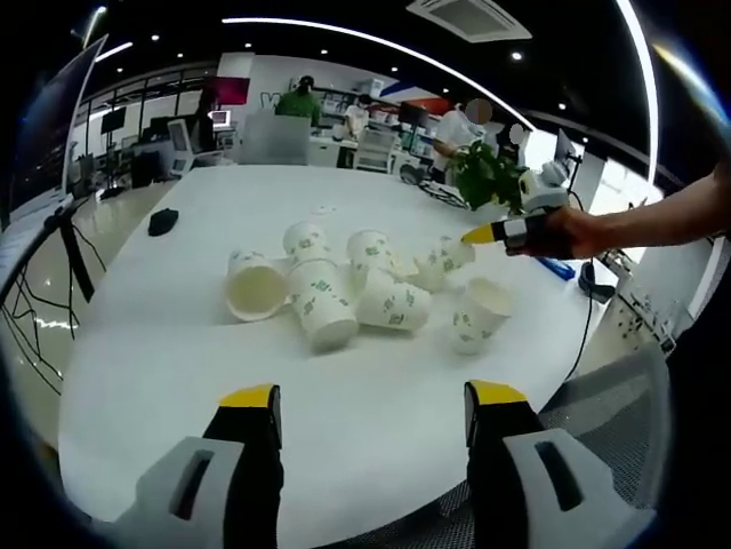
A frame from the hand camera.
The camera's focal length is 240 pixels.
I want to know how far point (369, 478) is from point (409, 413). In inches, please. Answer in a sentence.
It comes to 3.2 inches.
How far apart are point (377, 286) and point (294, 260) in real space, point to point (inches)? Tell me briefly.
Approximately 5.0 inches.
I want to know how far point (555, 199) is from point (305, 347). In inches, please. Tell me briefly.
Close to 15.7 inches.
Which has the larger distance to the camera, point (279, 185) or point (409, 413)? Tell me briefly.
point (279, 185)
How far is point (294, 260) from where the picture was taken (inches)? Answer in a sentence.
It's about 12.5 inches away.
